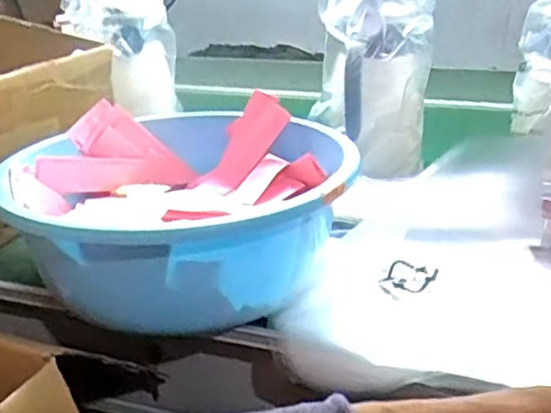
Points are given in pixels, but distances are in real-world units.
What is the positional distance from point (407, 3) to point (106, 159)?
455mm

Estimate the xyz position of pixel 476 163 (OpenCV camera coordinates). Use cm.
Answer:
(25.0, -5.4, 83.2)

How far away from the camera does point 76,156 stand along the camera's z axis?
2.515ft

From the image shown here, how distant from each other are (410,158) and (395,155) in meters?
0.023

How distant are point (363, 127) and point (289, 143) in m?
0.176

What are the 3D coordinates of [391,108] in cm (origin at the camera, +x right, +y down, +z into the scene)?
(15.6, -13.3, 90.5)

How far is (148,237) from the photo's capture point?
534 mm

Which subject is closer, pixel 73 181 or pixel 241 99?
pixel 73 181

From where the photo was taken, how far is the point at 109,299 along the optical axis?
592 mm

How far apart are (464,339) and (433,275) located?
7.0 centimetres

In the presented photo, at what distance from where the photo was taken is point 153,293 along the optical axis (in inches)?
22.53

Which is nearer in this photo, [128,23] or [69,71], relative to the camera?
[69,71]

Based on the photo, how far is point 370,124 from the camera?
0.908m

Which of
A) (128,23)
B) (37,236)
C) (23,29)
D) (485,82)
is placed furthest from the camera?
(485,82)

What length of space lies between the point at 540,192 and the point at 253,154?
1.282ft

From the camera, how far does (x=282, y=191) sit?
0.784m

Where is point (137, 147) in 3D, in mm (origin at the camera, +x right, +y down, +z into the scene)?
(-167, -71, 818)

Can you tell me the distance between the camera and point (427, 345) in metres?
0.679

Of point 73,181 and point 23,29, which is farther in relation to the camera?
point 23,29

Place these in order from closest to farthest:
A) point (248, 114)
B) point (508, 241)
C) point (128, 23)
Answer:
point (508, 241)
point (248, 114)
point (128, 23)

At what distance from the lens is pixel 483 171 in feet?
2.774

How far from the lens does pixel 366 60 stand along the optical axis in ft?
2.915

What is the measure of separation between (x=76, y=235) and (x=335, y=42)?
519mm
